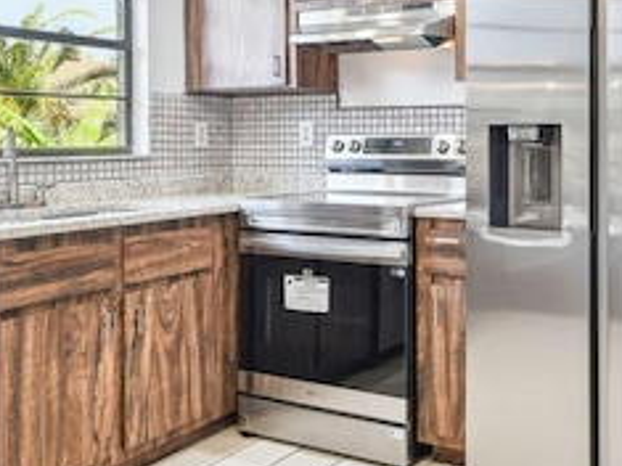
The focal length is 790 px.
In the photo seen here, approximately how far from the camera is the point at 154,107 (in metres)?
3.82

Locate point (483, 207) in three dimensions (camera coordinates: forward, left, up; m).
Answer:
(2.49, -0.56, 0.08)

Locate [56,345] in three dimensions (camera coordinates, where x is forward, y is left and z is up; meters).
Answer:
(2.72, 0.78, -0.34)

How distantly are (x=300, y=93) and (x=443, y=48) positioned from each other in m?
0.83

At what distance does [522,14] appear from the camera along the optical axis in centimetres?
233

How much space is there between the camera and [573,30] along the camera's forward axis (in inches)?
87.6

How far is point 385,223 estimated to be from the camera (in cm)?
288

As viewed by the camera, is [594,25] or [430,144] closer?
[594,25]

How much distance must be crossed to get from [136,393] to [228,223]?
73 cm

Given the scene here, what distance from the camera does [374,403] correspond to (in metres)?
2.99

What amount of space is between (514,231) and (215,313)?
1.36m

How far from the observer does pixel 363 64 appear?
3622 mm

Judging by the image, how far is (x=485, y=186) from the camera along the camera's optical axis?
8.11 ft

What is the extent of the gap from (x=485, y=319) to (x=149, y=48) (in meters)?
2.12

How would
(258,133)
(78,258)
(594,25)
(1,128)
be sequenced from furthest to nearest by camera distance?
(258,133) > (1,128) > (78,258) > (594,25)

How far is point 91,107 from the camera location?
12.1ft

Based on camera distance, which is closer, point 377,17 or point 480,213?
point 480,213

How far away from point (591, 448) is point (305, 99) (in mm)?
2183

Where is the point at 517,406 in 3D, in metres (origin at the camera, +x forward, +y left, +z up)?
(2.47, -0.65, -0.53)

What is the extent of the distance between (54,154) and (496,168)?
1.93 meters

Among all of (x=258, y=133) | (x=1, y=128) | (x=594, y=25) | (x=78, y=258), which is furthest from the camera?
(x=258, y=133)

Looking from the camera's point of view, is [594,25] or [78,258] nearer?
[594,25]

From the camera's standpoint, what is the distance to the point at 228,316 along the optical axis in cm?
336
